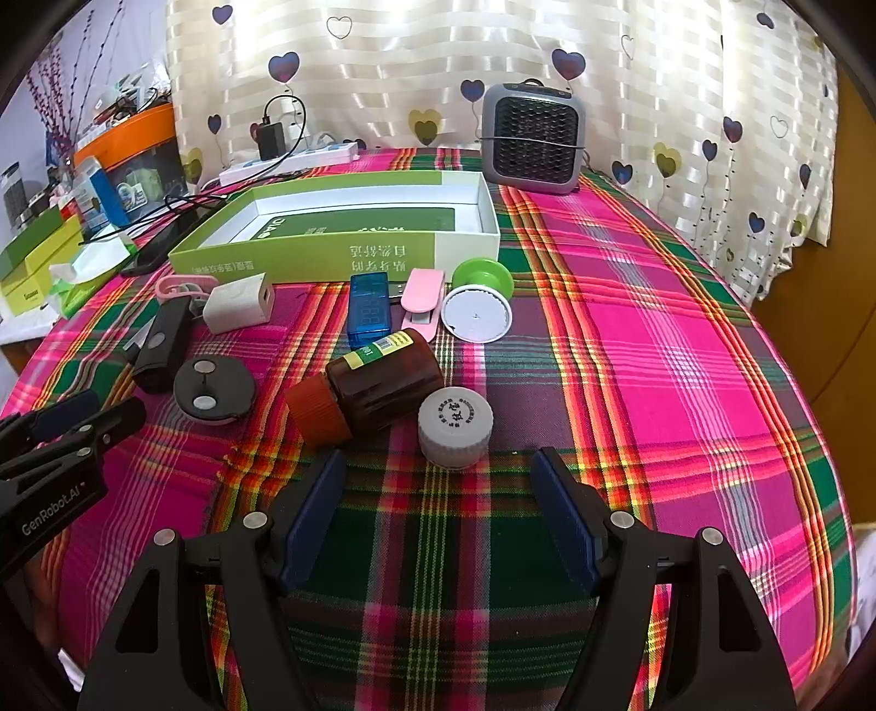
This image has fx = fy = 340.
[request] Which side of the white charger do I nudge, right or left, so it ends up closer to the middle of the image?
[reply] left
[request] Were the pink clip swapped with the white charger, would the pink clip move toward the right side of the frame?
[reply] no
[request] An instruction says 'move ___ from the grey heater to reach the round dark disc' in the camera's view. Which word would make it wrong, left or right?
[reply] right
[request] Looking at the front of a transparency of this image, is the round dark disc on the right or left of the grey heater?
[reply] left
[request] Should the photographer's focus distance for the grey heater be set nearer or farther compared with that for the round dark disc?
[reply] farther
